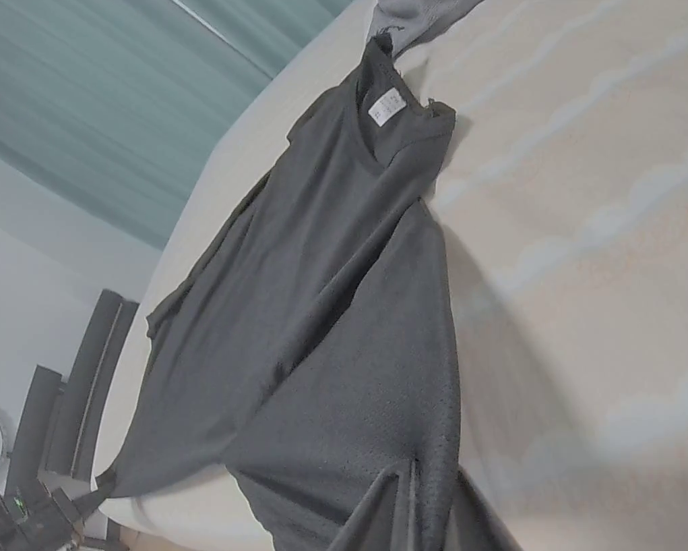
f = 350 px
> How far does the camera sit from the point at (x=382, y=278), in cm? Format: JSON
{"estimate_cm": 17.9}
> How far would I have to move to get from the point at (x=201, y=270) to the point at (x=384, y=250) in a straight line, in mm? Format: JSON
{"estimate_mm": 401}
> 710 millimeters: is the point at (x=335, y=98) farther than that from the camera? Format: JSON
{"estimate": false}
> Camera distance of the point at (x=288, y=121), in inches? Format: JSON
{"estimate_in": 24.3}
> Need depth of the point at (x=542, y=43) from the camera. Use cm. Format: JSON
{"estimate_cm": 19.5}
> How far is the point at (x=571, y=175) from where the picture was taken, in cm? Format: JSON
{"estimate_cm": 13.8}
